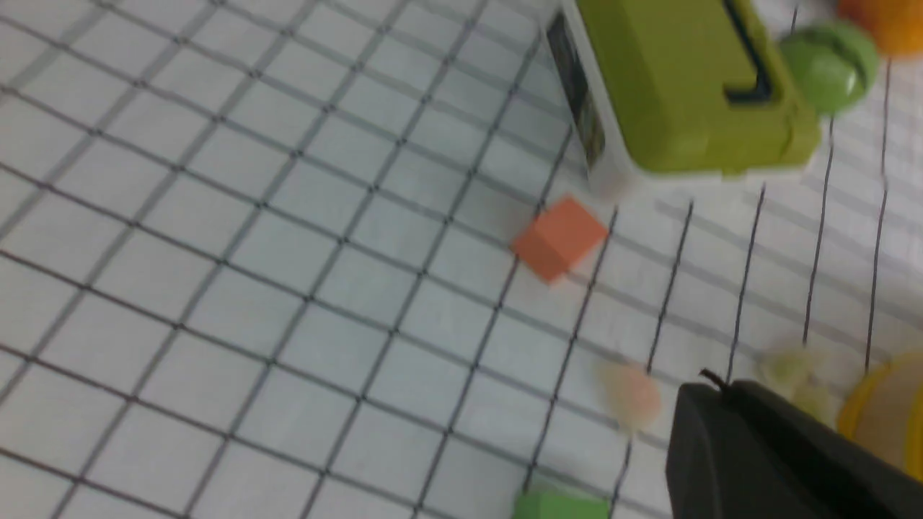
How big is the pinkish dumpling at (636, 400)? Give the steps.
Actual size ≈ 4.1 cm
Opposite edges: (610, 360), (651, 424)
Size in pixels = √((651 − 610)² + (424 − 360)²) = 76 px
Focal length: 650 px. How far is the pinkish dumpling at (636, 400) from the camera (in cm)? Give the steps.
Distance from the camera = focal length × actual size / size in pixels = 650 × 4.1 / 76 = 35.1 cm
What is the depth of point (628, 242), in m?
0.41
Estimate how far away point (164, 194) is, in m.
0.34
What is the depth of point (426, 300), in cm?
35.7
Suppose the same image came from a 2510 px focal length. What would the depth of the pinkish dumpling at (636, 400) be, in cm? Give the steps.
Distance from the camera = focal length × actual size / size in pixels = 2510 × 4.1 / 76 = 135.4 cm
